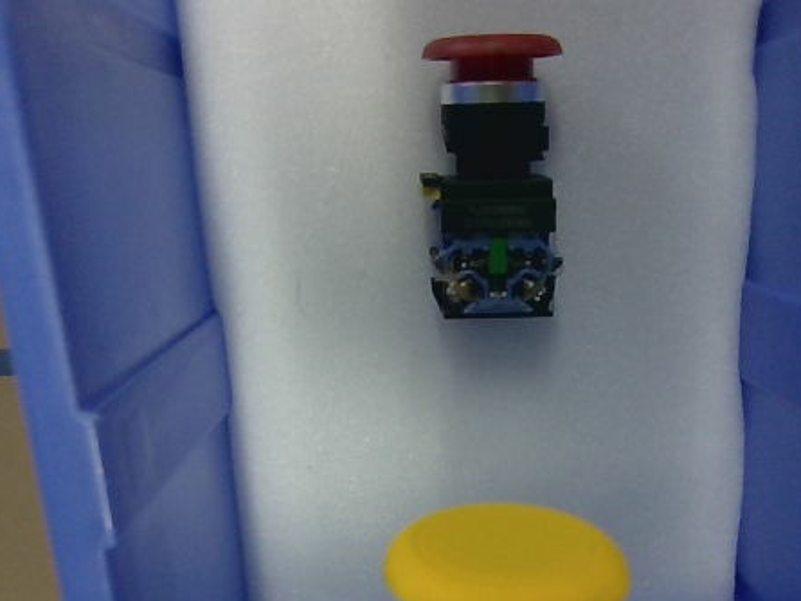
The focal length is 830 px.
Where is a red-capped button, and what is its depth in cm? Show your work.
Pixel: (483, 54)
Endpoints: (431, 59), (548, 56)
Size in the image = √((548 - 431)² + (59 - 56)²) = 117 px
Actual size ≈ 3.2 cm
Depth = focal length · actual size / size in the image = 830 · 3.2 / 117 = 22.7 cm
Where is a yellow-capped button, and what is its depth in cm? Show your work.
Pixel: (503, 574)
Endpoints: (386, 573), (629, 573)
Size in the image = 629 - 386 = 243 px
Actual size ≈ 4.2 cm
Depth = focal length · actual size / size in the image = 830 · 4.2 / 243 = 14.3 cm
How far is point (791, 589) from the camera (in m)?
0.252
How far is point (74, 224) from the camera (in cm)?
17.3
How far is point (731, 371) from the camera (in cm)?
27.5
